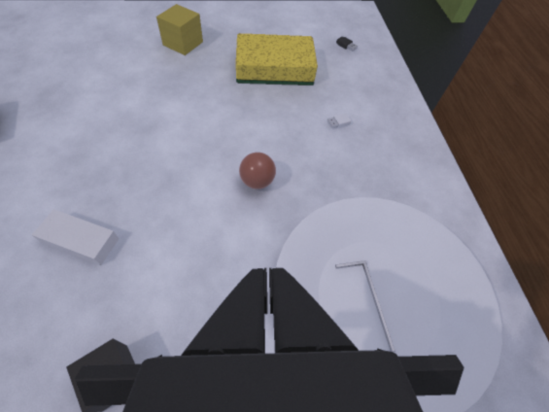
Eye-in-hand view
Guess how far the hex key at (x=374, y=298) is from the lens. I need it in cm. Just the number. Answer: 30.1
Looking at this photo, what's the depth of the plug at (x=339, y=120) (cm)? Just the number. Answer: 41.6
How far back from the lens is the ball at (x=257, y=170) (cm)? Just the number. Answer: 33.2
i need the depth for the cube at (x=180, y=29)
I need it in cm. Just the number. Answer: 44.5
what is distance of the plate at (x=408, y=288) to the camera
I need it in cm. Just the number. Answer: 31.1
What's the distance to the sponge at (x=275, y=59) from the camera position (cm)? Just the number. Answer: 43.6
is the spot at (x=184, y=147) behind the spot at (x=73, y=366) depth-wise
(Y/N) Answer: Y
